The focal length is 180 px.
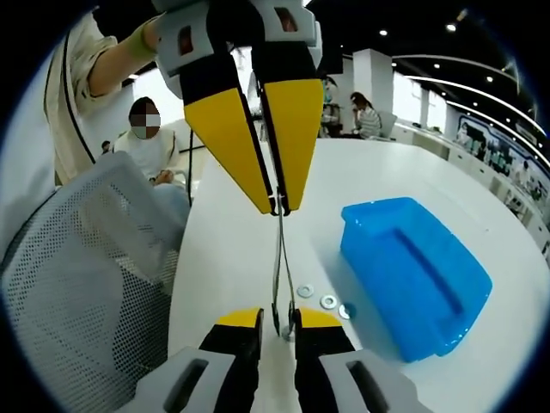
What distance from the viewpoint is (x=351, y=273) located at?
17.4 cm

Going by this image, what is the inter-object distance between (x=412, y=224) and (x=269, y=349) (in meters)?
0.221

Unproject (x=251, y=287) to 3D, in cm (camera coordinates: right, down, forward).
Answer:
(-2.5, 6.5, 16.7)

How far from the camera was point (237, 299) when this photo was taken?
0.156 meters

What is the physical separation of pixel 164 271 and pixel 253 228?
0.463ft

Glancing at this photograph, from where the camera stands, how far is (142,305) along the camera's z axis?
0.534 feet

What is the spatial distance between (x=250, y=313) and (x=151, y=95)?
4.830 m

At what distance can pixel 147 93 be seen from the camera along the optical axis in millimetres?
2567

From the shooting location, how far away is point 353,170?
0.401m

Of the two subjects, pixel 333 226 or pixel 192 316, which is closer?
pixel 192 316

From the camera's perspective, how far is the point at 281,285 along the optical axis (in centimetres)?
16.9

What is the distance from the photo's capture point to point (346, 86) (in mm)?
3290

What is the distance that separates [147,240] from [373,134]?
7.294ft

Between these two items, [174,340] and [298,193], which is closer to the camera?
[298,193]

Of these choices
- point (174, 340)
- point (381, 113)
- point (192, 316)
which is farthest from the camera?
point (381, 113)

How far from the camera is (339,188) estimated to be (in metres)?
0.326

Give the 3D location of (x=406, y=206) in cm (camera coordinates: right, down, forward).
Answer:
(17.0, -1.8, 19.3)

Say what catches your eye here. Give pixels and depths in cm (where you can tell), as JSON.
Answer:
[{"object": "tweezers", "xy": [278, 258]}, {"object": "container", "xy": [412, 267], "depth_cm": 16.5}, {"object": "desk", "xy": [223, 249], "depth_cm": 20.9}, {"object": "washers", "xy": [328, 301], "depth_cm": 15.2}]
